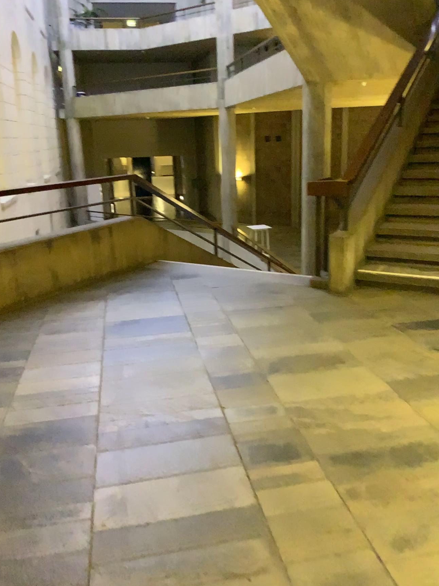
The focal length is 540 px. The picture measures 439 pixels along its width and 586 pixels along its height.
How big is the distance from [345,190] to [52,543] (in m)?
3.72

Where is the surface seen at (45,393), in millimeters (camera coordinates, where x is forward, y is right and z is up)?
(2939, -936, -542)

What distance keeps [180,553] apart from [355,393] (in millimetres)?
1354

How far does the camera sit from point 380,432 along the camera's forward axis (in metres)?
2.45

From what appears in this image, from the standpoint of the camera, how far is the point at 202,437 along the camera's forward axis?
2470 mm

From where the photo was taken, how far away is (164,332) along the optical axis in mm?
3785

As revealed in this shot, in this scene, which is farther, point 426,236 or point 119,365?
point 426,236

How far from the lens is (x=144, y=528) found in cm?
192

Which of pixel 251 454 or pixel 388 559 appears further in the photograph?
pixel 251 454

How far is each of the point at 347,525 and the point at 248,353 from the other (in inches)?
62.5

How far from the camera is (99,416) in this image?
8.78 ft

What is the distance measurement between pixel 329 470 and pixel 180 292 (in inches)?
108

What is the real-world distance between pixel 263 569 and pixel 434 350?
80.2 inches

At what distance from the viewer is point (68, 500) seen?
6.79 feet

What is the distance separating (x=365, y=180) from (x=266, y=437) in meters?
2.91

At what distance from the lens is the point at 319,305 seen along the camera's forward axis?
13.9 ft

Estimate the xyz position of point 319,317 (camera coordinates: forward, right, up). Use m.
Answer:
(3.96, 0.73, -0.18)

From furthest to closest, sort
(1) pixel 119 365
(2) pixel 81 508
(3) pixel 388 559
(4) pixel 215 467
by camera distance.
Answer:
(1) pixel 119 365, (4) pixel 215 467, (2) pixel 81 508, (3) pixel 388 559

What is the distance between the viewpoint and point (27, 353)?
3498mm

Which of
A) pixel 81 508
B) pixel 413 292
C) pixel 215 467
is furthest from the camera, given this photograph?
pixel 413 292

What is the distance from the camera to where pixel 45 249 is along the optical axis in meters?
4.72

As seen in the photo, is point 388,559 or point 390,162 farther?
point 390,162

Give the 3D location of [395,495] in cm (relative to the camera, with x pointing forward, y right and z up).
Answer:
(203, 66, -76)
